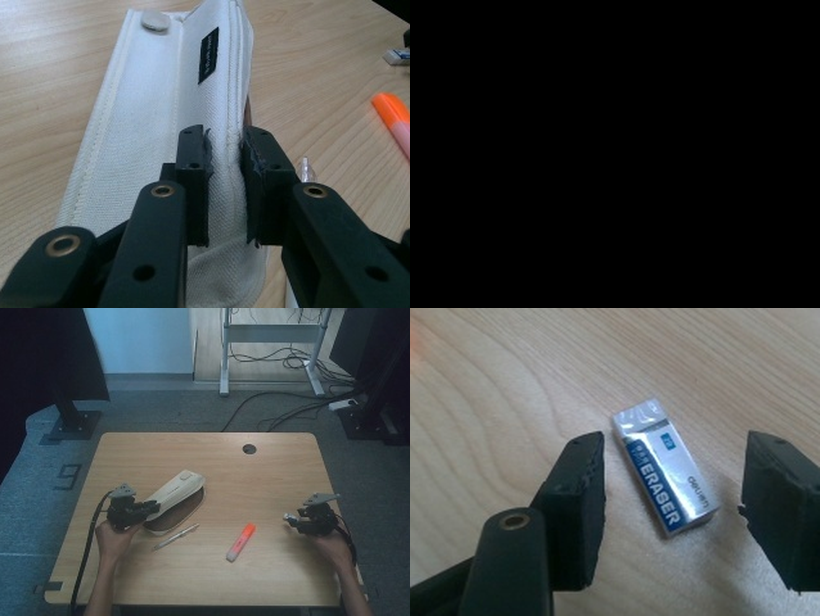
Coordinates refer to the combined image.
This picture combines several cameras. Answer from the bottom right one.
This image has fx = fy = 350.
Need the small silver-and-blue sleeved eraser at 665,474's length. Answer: 4.4 cm
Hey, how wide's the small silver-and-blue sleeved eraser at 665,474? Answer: 1.8 cm
